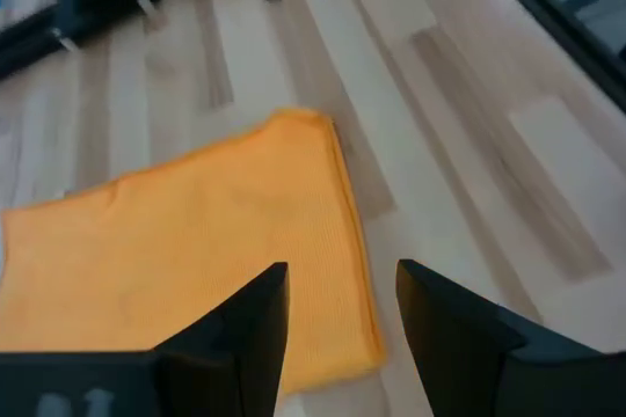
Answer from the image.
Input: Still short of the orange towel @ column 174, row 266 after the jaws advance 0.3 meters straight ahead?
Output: No.
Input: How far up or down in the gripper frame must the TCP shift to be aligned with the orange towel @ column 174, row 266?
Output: For the arm to point straight at the orange towel @ column 174, row 266, its up/down shift in the end effector's frame is 0.073 meters down.
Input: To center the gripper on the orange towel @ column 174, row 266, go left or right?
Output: Compared with the jaws, the orange towel @ column 174, row 266 is off to the left.
